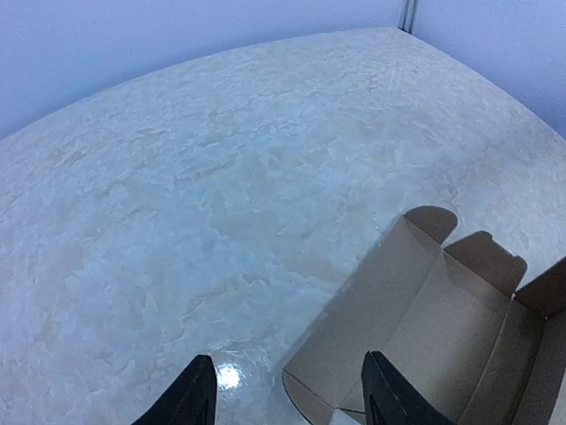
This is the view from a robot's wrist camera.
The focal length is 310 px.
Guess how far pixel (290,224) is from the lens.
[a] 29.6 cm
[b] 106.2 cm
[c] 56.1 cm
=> a
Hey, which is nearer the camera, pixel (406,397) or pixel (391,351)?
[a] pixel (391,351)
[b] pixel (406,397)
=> b
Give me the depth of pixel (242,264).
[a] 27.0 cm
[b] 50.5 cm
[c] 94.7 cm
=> a
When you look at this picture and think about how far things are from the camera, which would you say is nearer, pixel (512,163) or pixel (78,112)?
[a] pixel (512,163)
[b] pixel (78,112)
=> a
